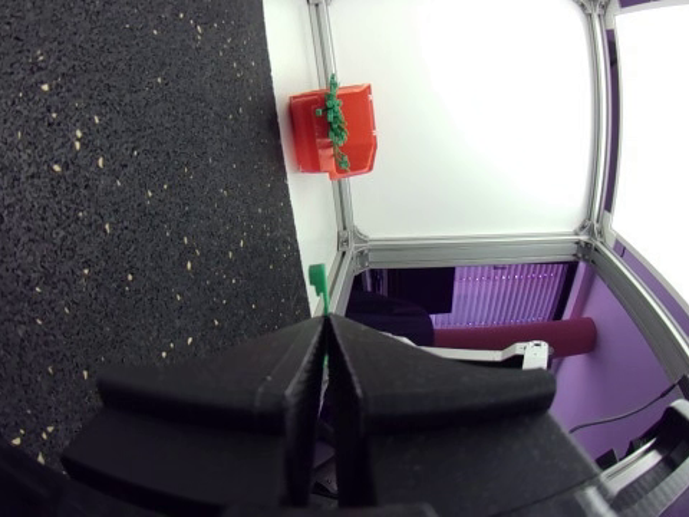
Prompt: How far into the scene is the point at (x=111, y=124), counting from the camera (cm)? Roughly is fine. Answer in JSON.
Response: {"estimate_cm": 14}

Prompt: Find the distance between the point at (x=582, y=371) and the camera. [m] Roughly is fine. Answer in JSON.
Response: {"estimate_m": 2.30}

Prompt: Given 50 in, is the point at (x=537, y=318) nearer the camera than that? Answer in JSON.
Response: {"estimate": false}

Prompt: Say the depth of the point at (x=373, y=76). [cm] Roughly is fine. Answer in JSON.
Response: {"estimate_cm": 70}

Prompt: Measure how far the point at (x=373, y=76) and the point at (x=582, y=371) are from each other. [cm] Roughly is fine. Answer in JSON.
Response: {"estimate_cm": 306}

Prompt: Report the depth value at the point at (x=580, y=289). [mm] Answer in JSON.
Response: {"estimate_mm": 2337}

